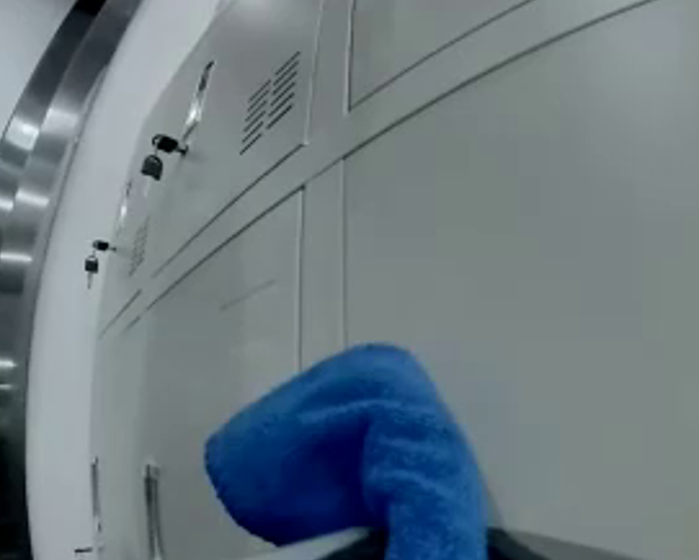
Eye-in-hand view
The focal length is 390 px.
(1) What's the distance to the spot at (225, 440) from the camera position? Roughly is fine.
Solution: The distance from the camera to the spot at (225, 440) is 0.12 metres.
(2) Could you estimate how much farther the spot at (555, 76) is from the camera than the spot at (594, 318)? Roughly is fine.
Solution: The spot at (555, 76) is farther from the camera than the spot at (594, 318) by 0.03 metres.
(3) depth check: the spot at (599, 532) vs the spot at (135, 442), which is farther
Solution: Checking the spot at (599, 532) against the spot at (135, 442), the farther from the camera turns out to be the spot at (135, 442).
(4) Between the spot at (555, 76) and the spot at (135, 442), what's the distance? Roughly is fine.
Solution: The segment joining the spot at (555, 76) and the spot at (135, 442) has a length of 0.44 metres.
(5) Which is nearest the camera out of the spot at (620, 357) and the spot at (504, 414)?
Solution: Between the spot at (620, 357) and the spot at (504, 414), the one more in the foreground is the spot at (620, 357).
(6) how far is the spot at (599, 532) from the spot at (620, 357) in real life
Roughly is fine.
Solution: The spot at (599, 532) lies at a distance from the spot at (620, 357) of about 0.05 metres.
